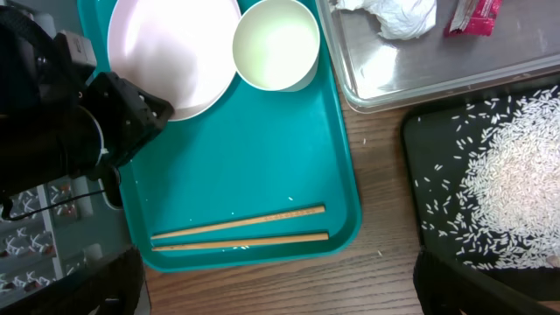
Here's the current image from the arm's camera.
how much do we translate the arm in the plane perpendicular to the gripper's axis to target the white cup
left: 0.3cm, then up: 6.1cm
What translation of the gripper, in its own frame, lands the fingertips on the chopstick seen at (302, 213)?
right: 2.7cm, then down: 12.5cm, then forward: 20.0cm
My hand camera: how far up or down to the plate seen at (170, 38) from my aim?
up: 5.9cm
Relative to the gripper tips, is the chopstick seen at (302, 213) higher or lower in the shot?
higher
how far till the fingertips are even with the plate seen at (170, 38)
31.4cm
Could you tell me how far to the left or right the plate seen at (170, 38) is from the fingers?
left: 13.8cm
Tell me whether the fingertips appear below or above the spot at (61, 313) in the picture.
above
